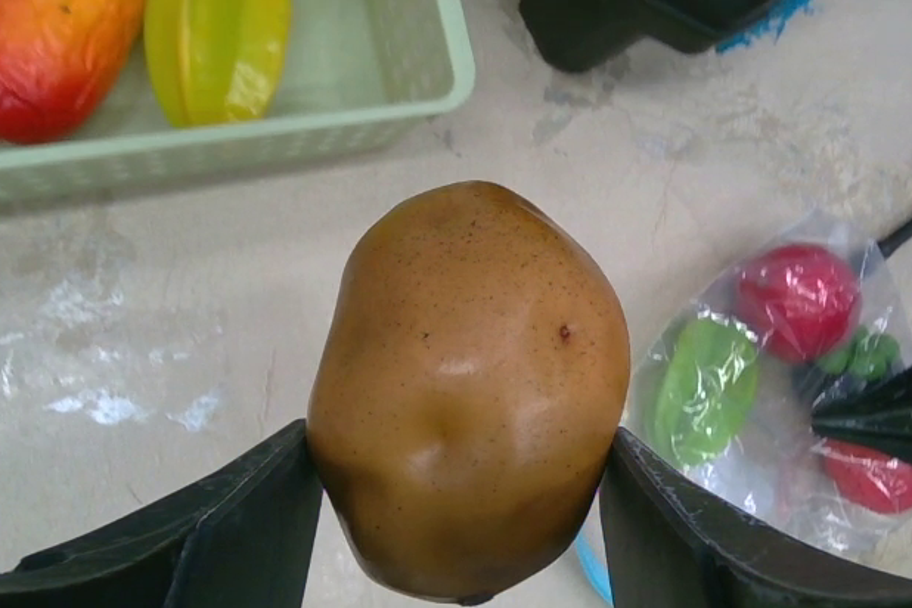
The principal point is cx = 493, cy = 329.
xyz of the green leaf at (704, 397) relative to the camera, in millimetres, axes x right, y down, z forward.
(120, 38, 361)
